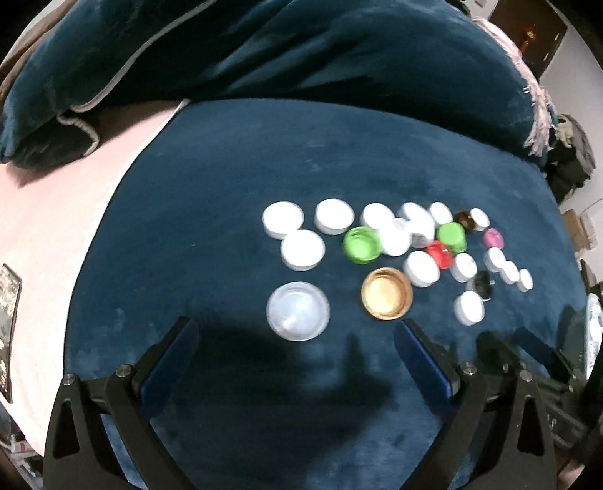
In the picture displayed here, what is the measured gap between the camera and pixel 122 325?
12.8 cm

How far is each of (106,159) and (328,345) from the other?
30.5cm

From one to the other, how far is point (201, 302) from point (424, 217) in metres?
0.21

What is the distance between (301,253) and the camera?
6.61 inches

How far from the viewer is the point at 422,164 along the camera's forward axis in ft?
0.92

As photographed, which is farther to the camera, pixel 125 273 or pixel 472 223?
pixel 472 223

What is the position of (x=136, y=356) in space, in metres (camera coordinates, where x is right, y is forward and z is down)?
(-0.115, 0.121, 0.077)

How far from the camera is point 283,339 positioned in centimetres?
14.7

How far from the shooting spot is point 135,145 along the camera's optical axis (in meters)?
0.21

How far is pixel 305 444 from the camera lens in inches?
4.40

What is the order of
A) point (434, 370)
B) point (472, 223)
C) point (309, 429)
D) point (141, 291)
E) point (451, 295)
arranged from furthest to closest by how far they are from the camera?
point (472, 223) > point (451, 295) > point (141, 291) > point (309, 429) > point (434, 370)

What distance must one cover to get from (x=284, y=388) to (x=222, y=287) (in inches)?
3.21

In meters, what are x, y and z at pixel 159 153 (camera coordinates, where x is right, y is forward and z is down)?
(-0.159, 0.217, -0.104)

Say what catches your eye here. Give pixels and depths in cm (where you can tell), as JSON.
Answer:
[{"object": "pink sheet", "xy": [50, 227]}, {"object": "red cap", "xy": [439, 254], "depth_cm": 19.4}, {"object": "clear lid", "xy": [298, 311]}, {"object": "dark card", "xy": [5, 300]}, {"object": "gold cap", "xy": [387, 293], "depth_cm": 16.9}, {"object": "rolled blue blanket", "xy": [261, 54], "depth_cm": 23.9}]

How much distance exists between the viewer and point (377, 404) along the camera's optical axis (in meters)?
0.13

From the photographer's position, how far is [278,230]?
0.17 metres

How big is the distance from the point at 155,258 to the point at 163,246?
0.038ft
